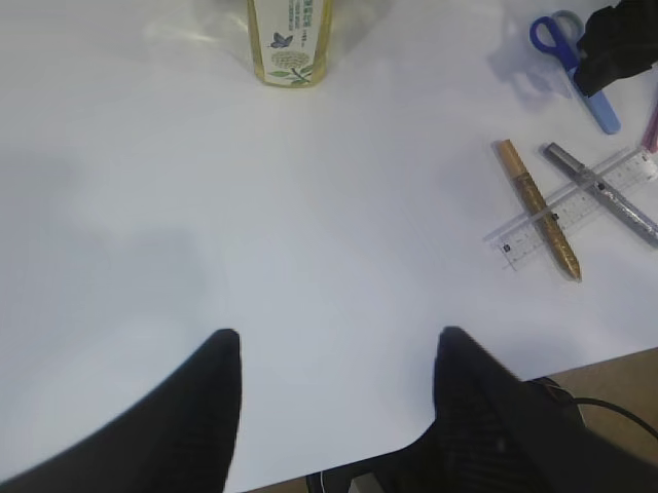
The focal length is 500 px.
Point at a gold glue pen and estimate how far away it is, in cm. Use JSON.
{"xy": [531, 195], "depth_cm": 41.9}
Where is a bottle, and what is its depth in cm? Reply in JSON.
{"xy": [289, 30], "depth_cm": 34.3}
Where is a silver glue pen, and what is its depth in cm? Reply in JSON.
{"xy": [607, 195], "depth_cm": 42.6}
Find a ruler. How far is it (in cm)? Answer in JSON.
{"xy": [627, 169], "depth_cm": 43.6}
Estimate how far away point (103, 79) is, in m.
0.416
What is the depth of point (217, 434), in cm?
9.8
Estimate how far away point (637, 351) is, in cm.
40.9
